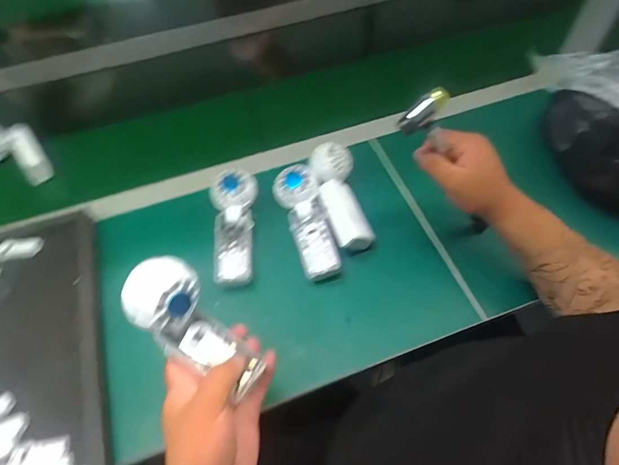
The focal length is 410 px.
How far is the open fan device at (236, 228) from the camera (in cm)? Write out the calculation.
Edges: (233, 169), (233, 286)
Real span ≈ 16.5 cm
Span in pixels = 286 - 169 = 117 px
Depth = focal length * real span / span in pixels = 410 * 16.5 / 117 = 57.8 cm
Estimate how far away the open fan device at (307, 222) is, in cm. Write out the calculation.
Edges: (285, 168), (330, 277)
Real span ≈ 16.6 cm
Span in pixels = sqrt((330 - 285)^2 + (277 - 168)^2) = 118 px
Depth = focal length * real span / span in pixels = 410 * 16.6 / 118 = 57.7 cm
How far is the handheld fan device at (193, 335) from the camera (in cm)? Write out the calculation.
Edges: (131, 270), (256, 382)
Real span ≈ 15.7 cm
Span in pixels = sqrt((256 - 131)^2 + (382 - 270)^2) = 168 px
Depth = focal length * real span / span in pixels = 410 * 15.7 / 168 = 38.3 cm
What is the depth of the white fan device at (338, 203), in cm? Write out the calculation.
Edges: (325, 142), (356, 250)
Real span ≈ 16.5 cm
Span in pixels = sqrt((356 - 325)^2 + (250 - 142)^2) = 112 px
Depth = focal length * real span / span in pixels = 410 * 16.5 / 112 = 60.4 cm
